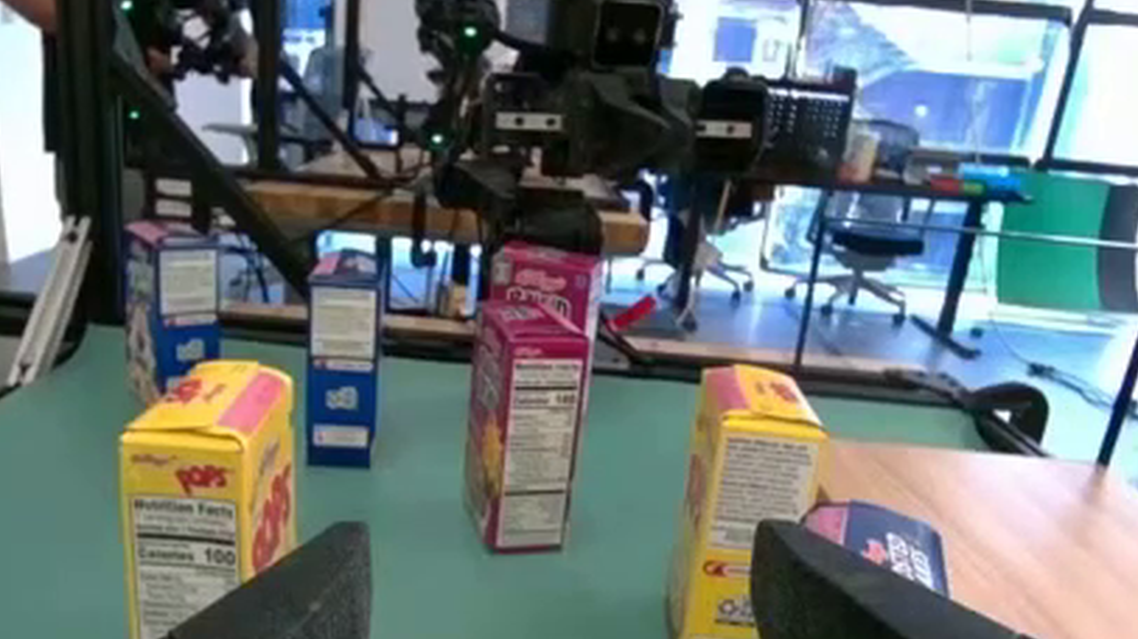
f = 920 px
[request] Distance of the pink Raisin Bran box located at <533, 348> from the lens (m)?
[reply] It's roughly 0.447 meters from the lens.
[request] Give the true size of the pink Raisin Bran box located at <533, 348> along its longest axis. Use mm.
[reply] Probably 129 millimeters.
